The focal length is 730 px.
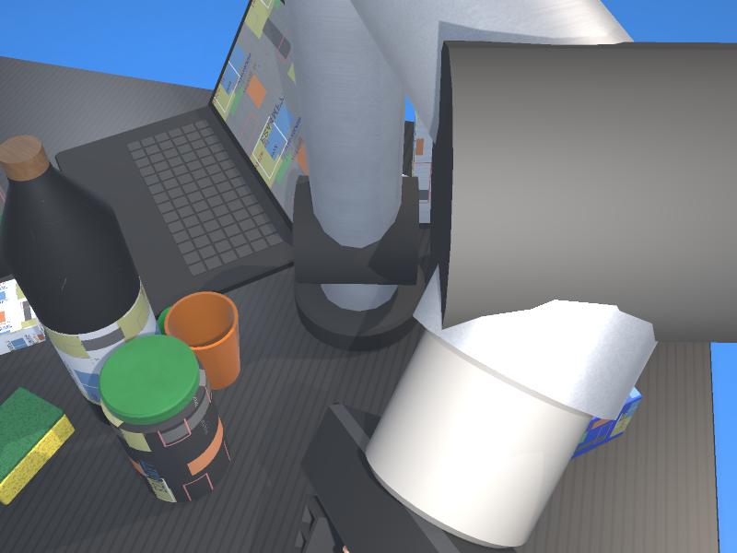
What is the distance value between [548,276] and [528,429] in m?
0.054

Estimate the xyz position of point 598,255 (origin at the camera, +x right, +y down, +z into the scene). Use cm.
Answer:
(6.9, -0.6, 21.9)

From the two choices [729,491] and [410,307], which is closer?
[410,307]

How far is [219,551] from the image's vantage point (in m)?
0.628

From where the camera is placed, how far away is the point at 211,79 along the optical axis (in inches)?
93.91

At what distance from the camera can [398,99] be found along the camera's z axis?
20.79 inches

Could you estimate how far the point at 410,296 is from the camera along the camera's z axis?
0.766 meters

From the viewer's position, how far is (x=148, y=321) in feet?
2.110

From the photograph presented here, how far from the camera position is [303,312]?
758mm

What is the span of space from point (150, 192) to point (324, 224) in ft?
1.131

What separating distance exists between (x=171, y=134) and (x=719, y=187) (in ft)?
2.844

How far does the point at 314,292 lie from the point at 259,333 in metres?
0.075

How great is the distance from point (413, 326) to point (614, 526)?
274 mm

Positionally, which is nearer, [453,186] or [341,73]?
[453,186]

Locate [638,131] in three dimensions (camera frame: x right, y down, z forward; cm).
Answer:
(8.0, -4.3, 21.6)

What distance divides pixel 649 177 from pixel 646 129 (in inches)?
0.58

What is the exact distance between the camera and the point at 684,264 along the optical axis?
22.0 cm

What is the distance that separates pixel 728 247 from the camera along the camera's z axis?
21.6 centimetres

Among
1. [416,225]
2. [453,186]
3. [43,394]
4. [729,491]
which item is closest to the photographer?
[453,186]

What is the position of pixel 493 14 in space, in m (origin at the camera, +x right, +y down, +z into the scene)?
(0.045, -0.094, 0.259)

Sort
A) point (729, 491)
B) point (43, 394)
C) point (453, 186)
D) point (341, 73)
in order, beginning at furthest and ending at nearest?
point (729, 491)
point (43, 394)
point (341, 73)
point (453, 186)

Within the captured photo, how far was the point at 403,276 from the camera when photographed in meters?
0.694

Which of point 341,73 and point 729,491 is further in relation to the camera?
point 729,491
